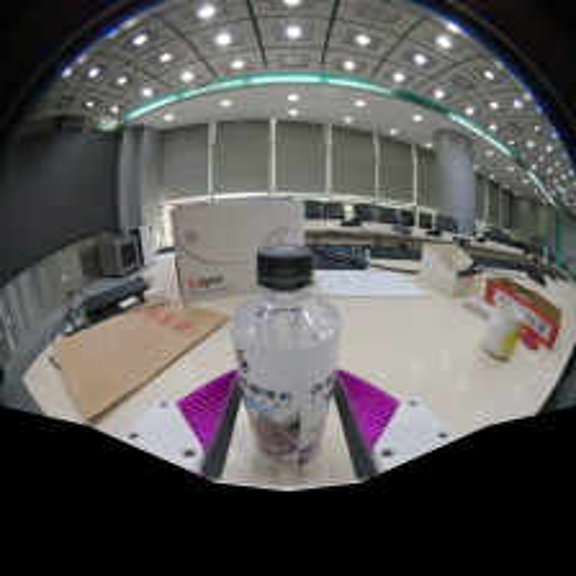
range to the white box at (232, 253)	492 mm
depth at the point at (201, 263)	469 mm
camera-to-point at (340, 214) distance	4910 mm
closer one (the point at (271, 235), the white table at (412, 348))	the white table at (412, 348)
depth diff the point at (371, 250) - the point at (302, 237)	1473 mm
est. distance the white box at (232, 253) to the white table at (412, 348)	414 mm
deeper object, the point at (456, 171) vs the flat brown cardboard sheet at (129, 351)	the point at (456, 171)
the point at (271, 122) distance from viewpoint	4149 mm
